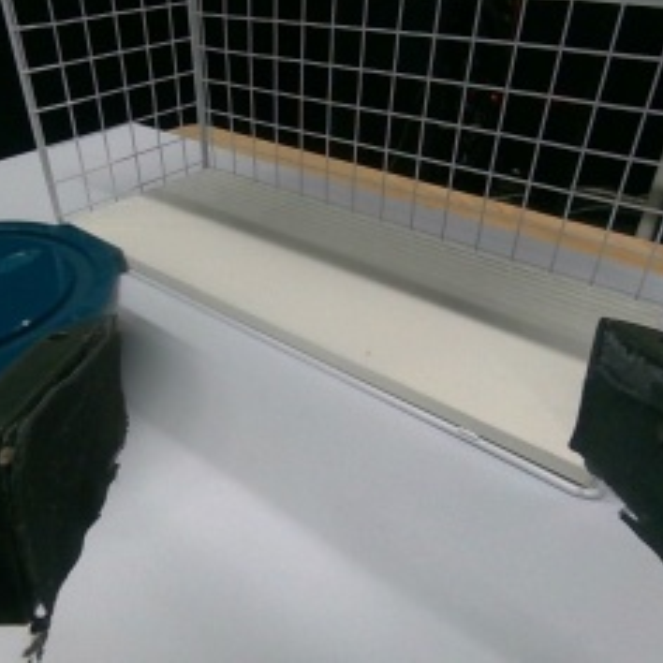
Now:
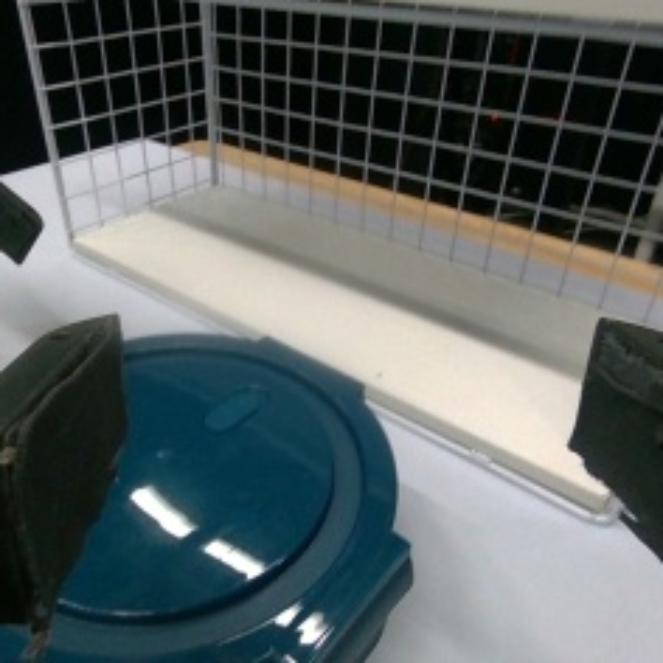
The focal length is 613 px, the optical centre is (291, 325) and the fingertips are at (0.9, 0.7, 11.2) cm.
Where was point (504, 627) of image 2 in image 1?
[490, 601]
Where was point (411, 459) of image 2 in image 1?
[396, 435]
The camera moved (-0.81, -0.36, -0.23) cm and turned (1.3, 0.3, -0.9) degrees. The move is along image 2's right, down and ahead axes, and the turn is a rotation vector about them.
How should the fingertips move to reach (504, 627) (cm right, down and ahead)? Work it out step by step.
Match in image 1: (490, 601)
Lens distortion: small
Corrected for the turn = (490, 601) rotated by (-1.3, -0.3, 0.9) degrees = (484, 621)
Shift in x = 484 - 504 = -20 px
Pixels from centre = 484 - 291 = 193 px
Depth = (focal length × move right - pixels from centre × move ahead) / shift = (613 × (-0.81) - 193 × (-0.23)) / (-20) = (-496.53 - (-44.39)) / (-20) = -452.14 / (-20) = 22.6 cm
Right of the camera ≈ 7.9 cm
Down from the camera ≈ 11.3 cm
From the fingertips = (right, down, depth) - fingertips = (7.9, 11.3, 22.6) - (0.9, 0.7, 11.2) = (7.0, 10.6, 11.4) cm
Is that point where the fingertips would close? no
